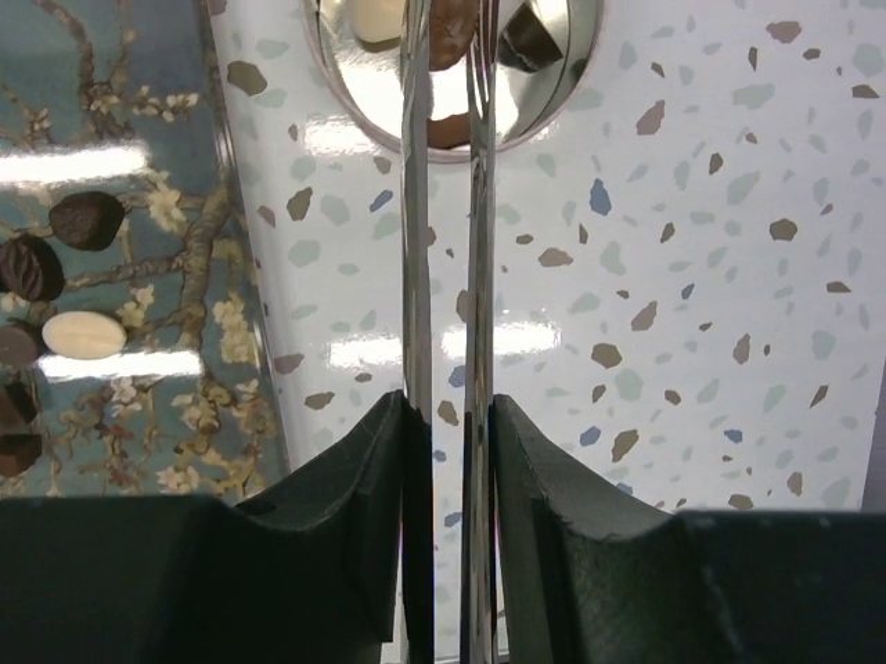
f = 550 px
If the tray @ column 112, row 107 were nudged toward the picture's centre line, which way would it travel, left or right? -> Right.
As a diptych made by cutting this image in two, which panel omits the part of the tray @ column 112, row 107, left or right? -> Right.
